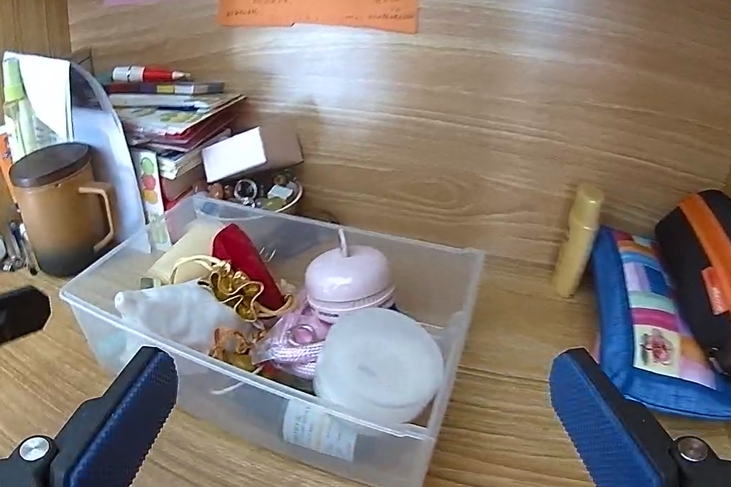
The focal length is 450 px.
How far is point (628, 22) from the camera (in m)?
0.30
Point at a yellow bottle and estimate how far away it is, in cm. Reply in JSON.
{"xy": [578, 240], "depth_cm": 35.5}
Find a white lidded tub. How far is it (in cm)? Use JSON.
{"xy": [378, 363], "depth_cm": 21.8}
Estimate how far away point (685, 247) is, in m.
0.27
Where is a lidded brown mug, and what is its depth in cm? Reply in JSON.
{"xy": [59, 211], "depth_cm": 35.1}
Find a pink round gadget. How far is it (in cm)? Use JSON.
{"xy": [347, 279], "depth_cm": 28.9}
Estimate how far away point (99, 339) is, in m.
0.27
